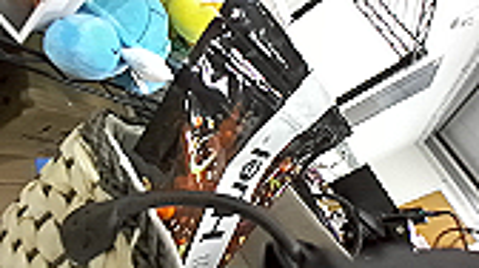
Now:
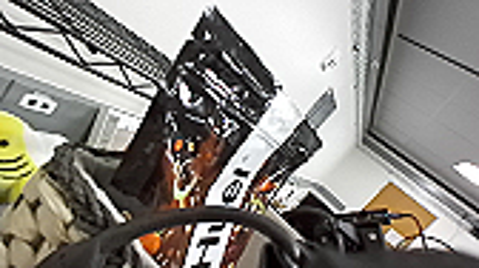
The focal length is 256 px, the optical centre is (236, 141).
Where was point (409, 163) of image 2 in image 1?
[468, 178]
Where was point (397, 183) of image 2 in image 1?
[446, 193]
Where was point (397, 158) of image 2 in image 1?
[458, 169]
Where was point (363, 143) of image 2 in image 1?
[424, 143]
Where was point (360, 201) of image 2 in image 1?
[398, 198]
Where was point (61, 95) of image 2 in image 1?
out of view
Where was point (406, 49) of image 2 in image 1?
out of view
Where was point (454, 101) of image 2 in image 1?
out of view
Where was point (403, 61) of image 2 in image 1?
out of view
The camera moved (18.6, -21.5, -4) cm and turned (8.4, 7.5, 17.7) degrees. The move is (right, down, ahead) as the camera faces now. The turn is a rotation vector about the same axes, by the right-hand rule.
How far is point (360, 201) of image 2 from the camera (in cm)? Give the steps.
Match in image 1: (398, 198)
Lens distortion: small
With the camera's turn undone = (398, 198) rotated by (-8.4, -7.5, -17.7) degrees = (373, 187)
Parallax in y = 187 - 201 = -14 px
Pixels from centre = 187 - 141 = 46 px
Depth = (focal length × move down - pixels from centre × move ahead) / parallax = (256 × (-21.5) - 46 × (-4)) / (-14) = (-5504 - (-184)) / (-14) = -5320 / (-14) = 380.0 cm
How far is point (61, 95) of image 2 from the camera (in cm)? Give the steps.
Match in image 1: out of view, so can't triangulate
Estimated depth ≈ 60.1 cm
